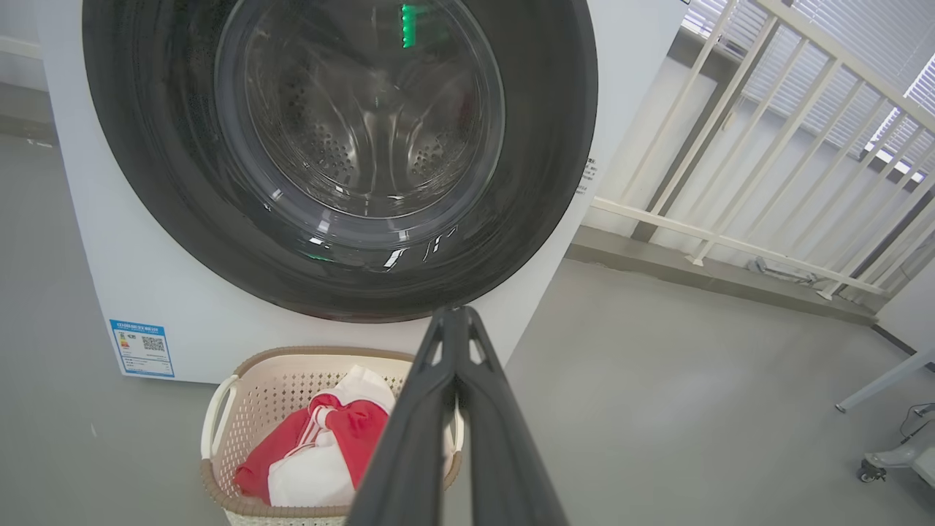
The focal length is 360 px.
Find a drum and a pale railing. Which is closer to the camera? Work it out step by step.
Drum: at (364, 139), depth: about 42.7 cm
Pale railing: at (773, 151), depth: about 157.6 cm
Comparison: 42.7 < 157.6
Closer to the camera: drum
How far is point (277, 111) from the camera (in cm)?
39.7
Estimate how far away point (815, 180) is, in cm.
173.1
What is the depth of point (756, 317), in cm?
166.4
